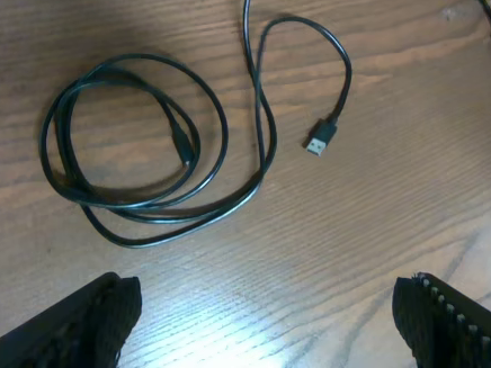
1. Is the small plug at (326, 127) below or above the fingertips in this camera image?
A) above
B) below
A
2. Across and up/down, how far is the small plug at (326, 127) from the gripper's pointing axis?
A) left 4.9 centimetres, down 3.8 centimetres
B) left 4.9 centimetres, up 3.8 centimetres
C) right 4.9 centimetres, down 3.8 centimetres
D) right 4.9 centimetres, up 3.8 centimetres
C
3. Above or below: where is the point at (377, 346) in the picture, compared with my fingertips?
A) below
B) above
A
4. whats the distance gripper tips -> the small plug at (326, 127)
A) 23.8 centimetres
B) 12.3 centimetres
A
